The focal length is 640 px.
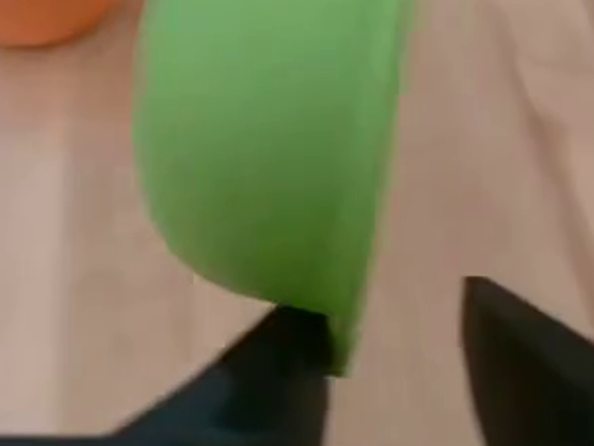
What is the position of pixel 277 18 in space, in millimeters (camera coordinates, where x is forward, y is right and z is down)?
(81, -2, -26)

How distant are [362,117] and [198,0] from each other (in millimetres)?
28

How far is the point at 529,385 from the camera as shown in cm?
7.5

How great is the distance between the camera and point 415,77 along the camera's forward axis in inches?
10.66

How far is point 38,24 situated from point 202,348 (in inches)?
5.92

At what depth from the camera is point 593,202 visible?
24.1 cm

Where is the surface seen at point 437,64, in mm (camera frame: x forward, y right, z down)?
(274, 61, -69)

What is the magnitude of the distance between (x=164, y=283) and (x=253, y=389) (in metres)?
0.17

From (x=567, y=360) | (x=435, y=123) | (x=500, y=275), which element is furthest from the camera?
(x=435, y=123)

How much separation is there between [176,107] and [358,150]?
0.03 metres

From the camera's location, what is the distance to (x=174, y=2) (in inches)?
3.47

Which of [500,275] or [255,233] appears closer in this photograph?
[255,233]

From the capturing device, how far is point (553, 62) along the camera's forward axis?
0.27 metres

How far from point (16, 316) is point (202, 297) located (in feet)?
0.21

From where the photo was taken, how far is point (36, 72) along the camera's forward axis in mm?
279

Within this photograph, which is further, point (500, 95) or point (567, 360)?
point (500, 95)

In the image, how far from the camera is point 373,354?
219 millimetres

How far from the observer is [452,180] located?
0.25 m

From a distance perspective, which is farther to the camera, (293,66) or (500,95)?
(500,95)

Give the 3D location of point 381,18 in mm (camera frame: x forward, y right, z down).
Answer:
(77, 10, -25)

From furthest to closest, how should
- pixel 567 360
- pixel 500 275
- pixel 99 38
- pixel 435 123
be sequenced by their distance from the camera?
1. pixel 99 38
2. pixel 435 123
3. pixel 500 275
4. pixel 567 360

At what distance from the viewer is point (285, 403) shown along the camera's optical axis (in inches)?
2.62

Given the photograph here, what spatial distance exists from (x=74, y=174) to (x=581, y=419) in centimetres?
22.8
